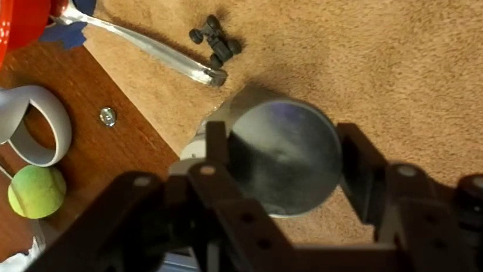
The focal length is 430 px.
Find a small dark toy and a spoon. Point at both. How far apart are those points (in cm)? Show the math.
Small dark toy: at (227, 48), depth ≈ 34.6 cm
Spoon: at (209, 76), depth ≈ 36.4 cm
Offset in the image plane ≈ 2.6 cm
Depth offset = 36.4 - 34.6 = 1.8 cm
Distance = √(offset in the image plane² + depth offset²) = √(2.6² + 1.8²) = 3.2 cm
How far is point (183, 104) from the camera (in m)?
0.397
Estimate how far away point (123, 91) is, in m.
0.426
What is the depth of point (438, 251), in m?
0.086
